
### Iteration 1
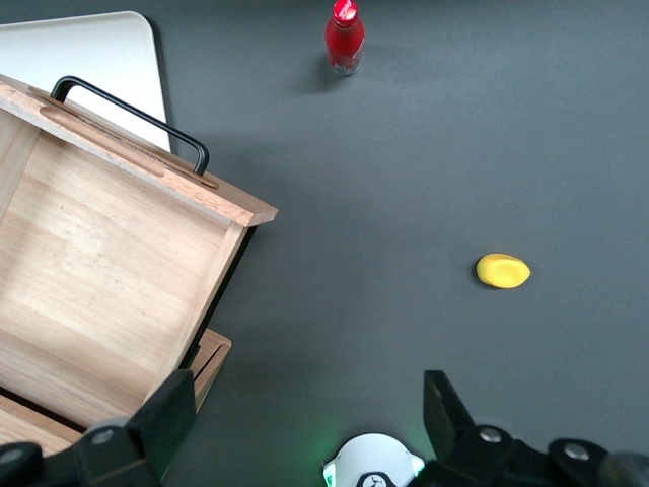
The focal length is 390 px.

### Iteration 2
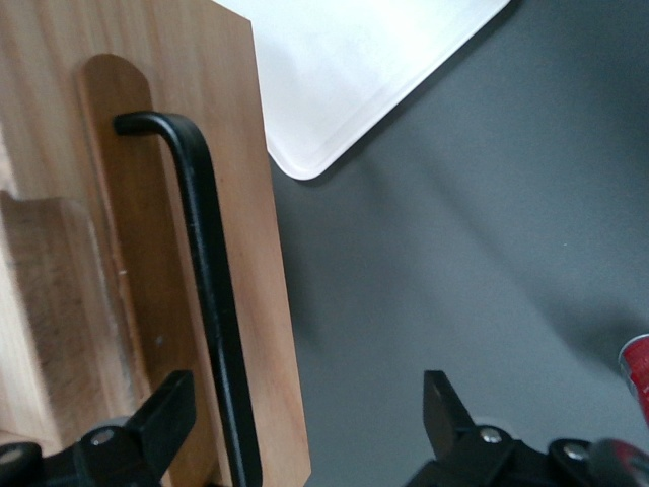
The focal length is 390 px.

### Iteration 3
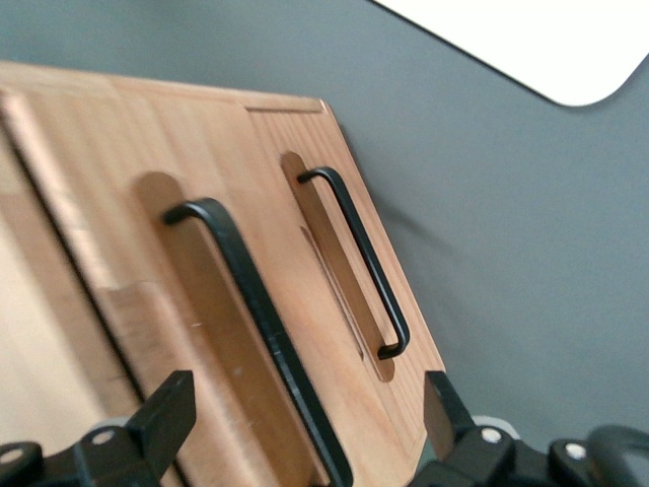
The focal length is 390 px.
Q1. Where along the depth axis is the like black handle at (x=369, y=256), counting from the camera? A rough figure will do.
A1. 0.31 m

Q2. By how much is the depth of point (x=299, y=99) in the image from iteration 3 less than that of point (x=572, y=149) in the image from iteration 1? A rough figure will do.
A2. 0.26 m

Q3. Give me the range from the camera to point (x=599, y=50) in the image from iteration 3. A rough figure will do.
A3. 0.31 m

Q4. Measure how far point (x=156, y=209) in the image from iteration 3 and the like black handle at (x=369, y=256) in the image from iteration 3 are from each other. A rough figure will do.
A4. 0.17 m

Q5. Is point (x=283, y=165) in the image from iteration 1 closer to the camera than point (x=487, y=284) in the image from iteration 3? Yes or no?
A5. No

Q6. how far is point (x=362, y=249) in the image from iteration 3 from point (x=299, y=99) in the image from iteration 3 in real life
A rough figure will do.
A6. 0.17 m

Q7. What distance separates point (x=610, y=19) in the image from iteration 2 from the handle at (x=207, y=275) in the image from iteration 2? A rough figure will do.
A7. 0.33 m

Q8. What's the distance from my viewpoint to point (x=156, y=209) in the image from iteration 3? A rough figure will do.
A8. 0.19 m

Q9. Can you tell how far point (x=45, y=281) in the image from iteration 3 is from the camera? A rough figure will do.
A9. 0.14 m

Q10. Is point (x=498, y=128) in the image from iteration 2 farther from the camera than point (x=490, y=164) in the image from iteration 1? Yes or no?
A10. No

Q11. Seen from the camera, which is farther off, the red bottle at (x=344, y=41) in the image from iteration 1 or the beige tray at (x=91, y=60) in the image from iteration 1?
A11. The beige tray

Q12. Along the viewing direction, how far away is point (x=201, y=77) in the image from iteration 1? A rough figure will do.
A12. 0.63 m

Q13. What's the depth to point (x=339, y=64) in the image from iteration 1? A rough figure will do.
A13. 0.58 m

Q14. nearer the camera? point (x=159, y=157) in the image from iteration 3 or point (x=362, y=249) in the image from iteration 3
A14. Point (x=159, y=157) in the image from iteration 3

